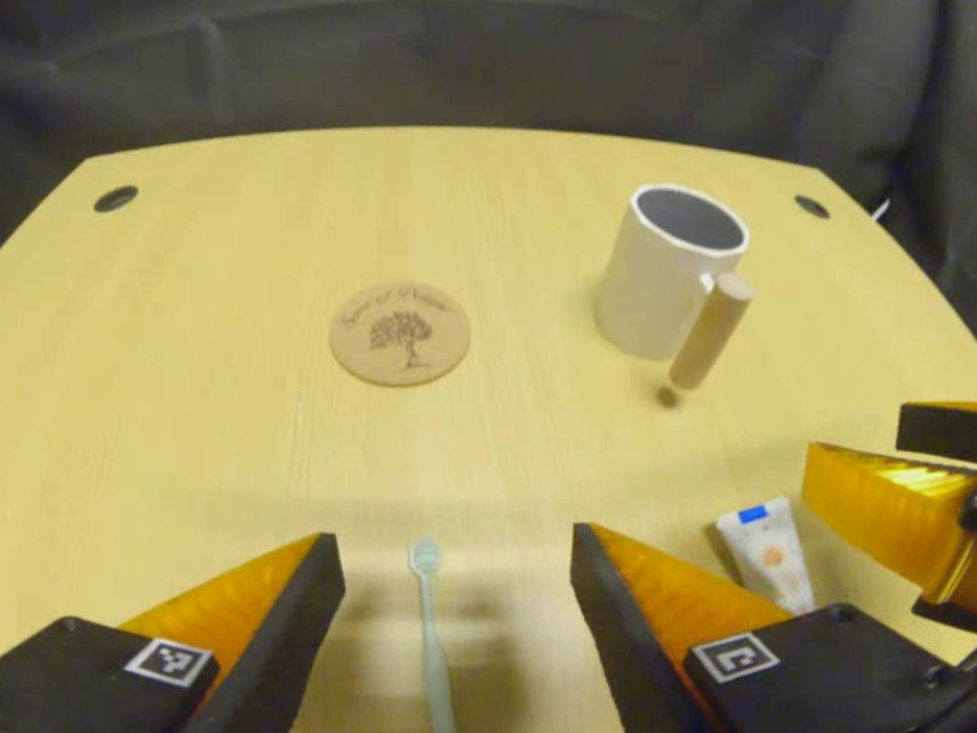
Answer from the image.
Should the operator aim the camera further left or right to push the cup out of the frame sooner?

Left

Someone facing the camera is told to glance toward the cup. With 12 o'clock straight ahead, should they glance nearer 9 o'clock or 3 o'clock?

9 o'clock

